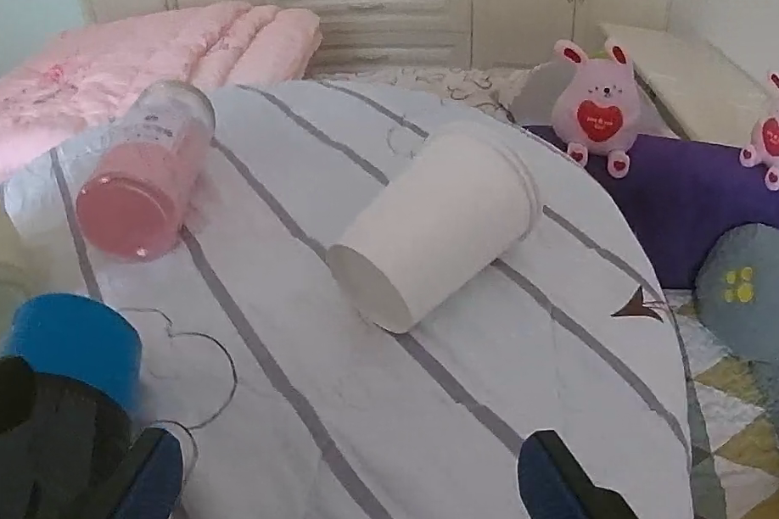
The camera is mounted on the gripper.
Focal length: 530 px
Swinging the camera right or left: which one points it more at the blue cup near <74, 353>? Left.
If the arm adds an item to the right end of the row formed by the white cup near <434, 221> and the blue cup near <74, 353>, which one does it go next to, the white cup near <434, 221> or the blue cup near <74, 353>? The white cup.
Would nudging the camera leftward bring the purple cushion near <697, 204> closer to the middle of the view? No.
